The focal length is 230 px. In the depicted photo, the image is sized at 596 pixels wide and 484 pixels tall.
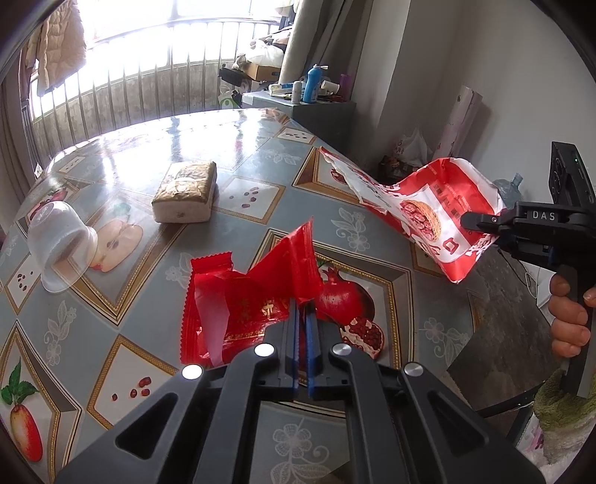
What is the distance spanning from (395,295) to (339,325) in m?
0.058

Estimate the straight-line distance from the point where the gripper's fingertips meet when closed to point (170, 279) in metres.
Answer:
0.101

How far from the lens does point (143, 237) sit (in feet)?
0.582

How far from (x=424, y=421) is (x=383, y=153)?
155.1 cm

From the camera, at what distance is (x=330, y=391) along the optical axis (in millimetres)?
65

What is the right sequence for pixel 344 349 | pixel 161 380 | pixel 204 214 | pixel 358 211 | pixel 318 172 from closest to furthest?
1. pixel 344 349
2. pixel 161 380
3. pixel 204 214
4. pixel 358 211
5. pixel 318 172

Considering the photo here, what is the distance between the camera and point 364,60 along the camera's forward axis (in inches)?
39.20

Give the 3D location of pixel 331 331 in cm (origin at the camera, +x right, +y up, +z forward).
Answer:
(1.4, -3.4, 9.1)

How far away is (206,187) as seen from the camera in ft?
0.626

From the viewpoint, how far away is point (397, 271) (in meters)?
0.193

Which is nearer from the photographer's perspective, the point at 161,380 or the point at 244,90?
the point at 161,380

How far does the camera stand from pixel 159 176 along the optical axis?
0.242 m

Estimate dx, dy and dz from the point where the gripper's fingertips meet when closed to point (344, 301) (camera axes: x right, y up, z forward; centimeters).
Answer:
(3.5, -0.2, 3.6)

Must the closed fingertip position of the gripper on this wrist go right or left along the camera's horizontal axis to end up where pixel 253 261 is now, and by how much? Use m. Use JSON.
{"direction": "left", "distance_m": 0.035}

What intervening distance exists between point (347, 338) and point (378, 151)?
1436mm

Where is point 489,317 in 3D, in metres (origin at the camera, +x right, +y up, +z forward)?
(0.841, -0.291, 0.719)

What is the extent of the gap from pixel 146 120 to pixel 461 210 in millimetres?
2344

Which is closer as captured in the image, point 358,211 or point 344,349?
point 344,349

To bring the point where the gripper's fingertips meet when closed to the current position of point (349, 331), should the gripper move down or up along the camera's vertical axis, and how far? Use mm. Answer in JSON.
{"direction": "down", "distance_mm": 21}

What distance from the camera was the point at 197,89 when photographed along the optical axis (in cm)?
157.9

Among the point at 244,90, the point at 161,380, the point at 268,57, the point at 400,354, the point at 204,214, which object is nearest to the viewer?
the point at 161,380

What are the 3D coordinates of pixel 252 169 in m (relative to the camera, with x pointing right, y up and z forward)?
(-0.056, 0.101, 0.269)

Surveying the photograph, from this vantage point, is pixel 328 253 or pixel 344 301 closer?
pixel 344 301

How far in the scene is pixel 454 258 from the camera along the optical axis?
18.1cm

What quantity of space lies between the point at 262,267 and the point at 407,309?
0.122 m

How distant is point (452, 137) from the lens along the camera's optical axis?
1085mm

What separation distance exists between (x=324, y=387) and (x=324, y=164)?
0.970 ft
